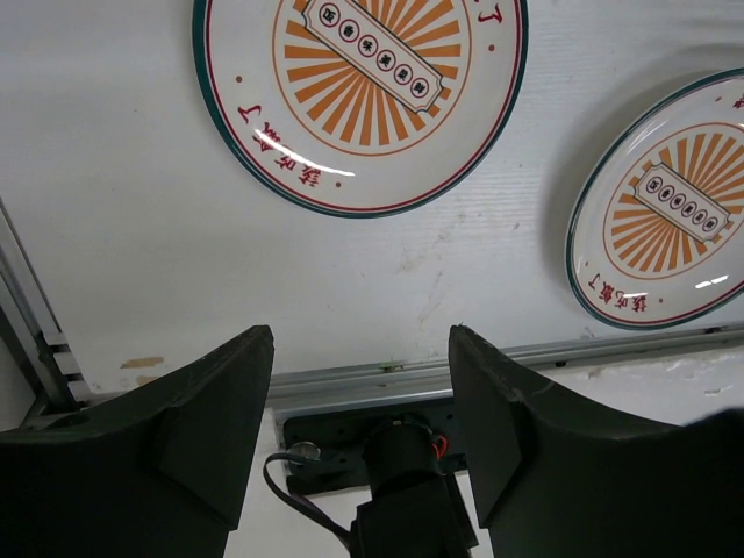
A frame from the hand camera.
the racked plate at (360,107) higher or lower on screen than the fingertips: Higher.
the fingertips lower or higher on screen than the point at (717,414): Higher.
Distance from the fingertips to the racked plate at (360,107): 17.0 centimeters.
